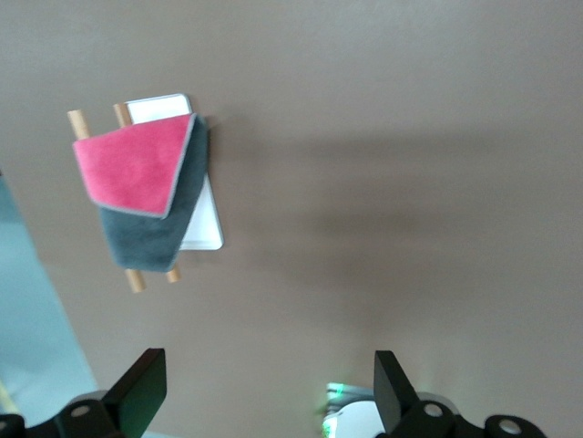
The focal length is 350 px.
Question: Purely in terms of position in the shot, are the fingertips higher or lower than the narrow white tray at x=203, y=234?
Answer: lower

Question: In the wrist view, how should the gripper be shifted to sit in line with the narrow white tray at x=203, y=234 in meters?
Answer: 0.139 to the left, 0.006 up

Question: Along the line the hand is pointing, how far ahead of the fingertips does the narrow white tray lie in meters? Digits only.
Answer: 0.417

